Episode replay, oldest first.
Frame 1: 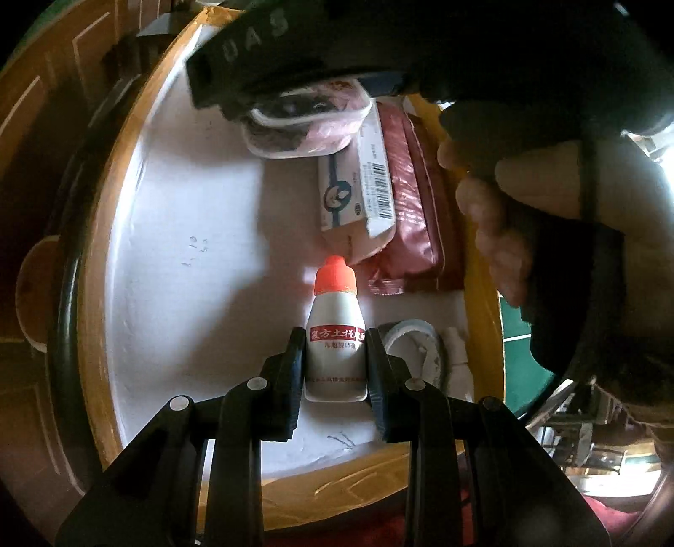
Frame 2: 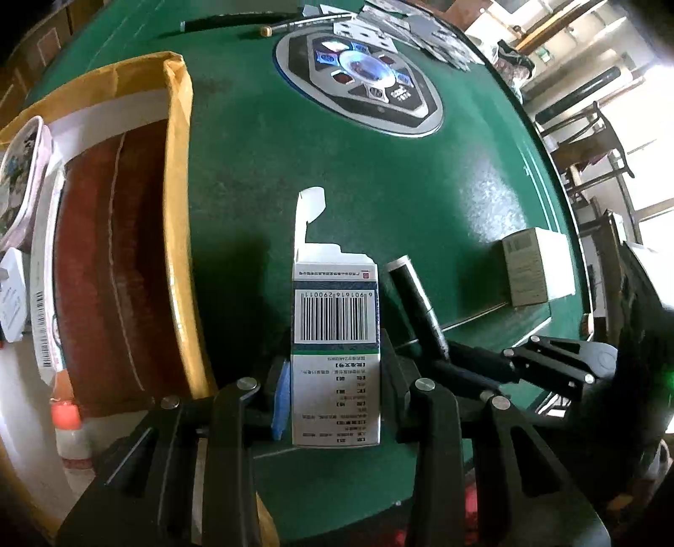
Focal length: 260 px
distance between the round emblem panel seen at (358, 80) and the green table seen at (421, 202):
138 mm.
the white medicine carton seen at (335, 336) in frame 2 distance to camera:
93 mm.
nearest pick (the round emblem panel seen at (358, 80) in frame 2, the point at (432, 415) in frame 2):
The point at (432, 415) in frame 2.
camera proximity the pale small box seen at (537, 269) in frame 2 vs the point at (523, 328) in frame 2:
The pale small box seen at (537, 269) in frame 2.
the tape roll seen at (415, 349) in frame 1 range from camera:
151 mm.
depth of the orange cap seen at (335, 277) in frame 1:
120 mm.
